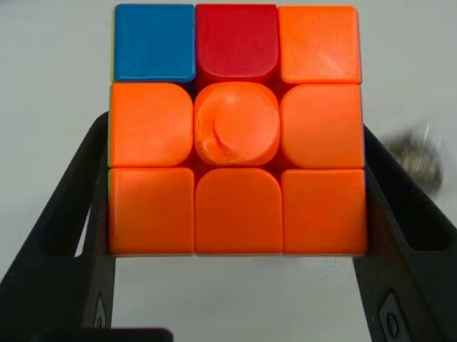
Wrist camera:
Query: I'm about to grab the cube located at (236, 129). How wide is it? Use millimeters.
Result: I'd say 20 millimeters.
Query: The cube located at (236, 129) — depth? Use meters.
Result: Around 0.100 meters.
